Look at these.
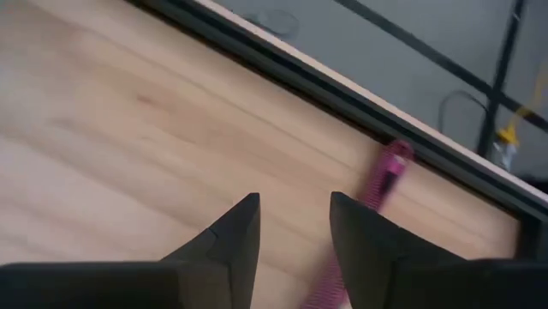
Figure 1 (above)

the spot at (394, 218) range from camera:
23.5 cm.
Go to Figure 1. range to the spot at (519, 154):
142.0 cm.
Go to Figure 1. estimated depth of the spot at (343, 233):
9.0 cm.
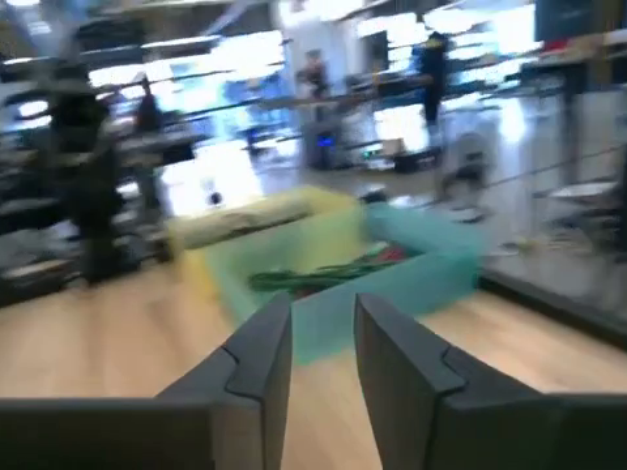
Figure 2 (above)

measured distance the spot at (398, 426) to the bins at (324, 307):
27.9 cm.
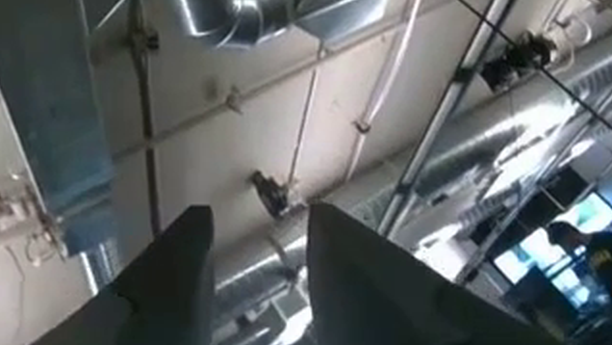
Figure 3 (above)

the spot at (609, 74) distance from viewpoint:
304.4 cm.
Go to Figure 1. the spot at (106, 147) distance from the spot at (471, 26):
194.4 cm.
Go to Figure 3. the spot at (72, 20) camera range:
107.7 cm.
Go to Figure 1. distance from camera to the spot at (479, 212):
25.4 cm.
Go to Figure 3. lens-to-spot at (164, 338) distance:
6.2 cm.
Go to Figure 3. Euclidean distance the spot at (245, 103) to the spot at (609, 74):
188.7 cm.
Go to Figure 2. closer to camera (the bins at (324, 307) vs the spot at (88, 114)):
The bins at (324, 307).
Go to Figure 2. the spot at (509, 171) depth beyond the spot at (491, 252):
121.3 cm.
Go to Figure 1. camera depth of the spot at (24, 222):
17.6 cm.
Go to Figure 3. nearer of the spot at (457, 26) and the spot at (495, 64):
The spot at (457, 26).
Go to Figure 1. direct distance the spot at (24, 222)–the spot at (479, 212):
36.0 cm.
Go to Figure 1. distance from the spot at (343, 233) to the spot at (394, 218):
16.8 cm.
